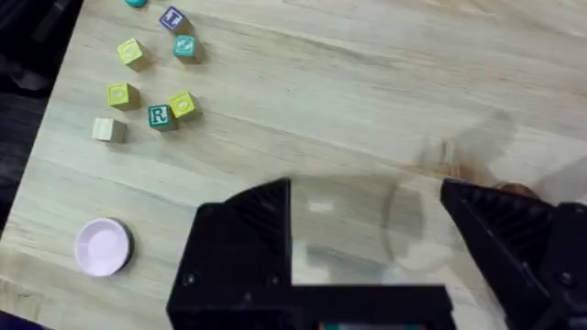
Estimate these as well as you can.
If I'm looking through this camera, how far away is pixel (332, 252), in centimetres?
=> 45.1
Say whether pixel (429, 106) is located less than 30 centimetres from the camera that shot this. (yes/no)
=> No
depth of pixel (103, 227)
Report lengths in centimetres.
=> 47.7
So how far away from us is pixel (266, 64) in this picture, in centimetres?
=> 49.1
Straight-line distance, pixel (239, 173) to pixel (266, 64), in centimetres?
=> 16.5
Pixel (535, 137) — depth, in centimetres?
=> 44.3
